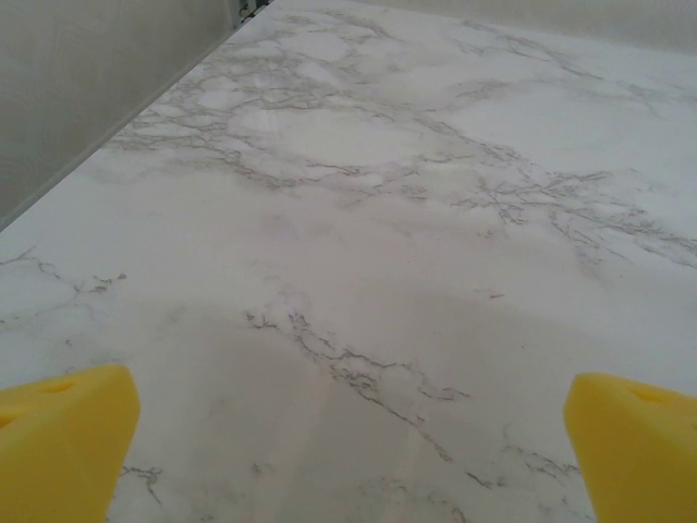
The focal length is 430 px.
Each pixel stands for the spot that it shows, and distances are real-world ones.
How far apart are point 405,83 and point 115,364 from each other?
253 mm

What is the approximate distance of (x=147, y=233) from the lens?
0.706 feet

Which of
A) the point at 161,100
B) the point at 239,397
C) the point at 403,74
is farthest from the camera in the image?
the point at 403,74

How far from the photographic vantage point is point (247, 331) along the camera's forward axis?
18.1cm

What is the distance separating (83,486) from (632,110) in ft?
1.134

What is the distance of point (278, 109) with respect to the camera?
28.2cm

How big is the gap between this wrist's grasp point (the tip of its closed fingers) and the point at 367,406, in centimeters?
7.1

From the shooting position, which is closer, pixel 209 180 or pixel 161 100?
pixel 209 180

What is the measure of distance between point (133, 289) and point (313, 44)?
0.246m

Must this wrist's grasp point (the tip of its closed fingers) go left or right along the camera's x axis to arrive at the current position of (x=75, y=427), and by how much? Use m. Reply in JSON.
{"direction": "left", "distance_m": 0.050}

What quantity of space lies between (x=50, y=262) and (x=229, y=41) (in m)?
0.230

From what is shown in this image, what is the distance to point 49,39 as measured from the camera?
27.2 cm

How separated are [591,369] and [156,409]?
17.2cm

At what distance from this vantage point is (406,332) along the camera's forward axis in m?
0.181

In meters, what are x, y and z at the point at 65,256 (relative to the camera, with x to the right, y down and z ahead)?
(-0.138, -0.002, 0.206)

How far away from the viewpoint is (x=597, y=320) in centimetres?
18.4

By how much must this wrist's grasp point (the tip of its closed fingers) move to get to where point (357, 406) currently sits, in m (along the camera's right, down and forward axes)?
(0.003, 0.026, 0.066)

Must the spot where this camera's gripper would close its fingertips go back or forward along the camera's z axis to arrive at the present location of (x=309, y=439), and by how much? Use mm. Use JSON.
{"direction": "forward", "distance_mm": 59}

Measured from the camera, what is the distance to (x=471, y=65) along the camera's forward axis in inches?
12.49

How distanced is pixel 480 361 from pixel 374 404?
0.156ft

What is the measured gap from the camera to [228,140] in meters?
0.262

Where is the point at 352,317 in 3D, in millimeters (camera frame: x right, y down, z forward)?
(3, 25, 185)

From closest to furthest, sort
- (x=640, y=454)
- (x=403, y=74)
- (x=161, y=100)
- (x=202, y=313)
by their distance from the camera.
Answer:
(x=640, y=454) → (x=202, y=313) → (x=161, y=100) → (x=403, y=74)

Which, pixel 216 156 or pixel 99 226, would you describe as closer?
pixel 99 226

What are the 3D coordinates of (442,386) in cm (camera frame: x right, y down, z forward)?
(3.8, 4.9, 16.6)

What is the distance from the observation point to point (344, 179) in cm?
24.0
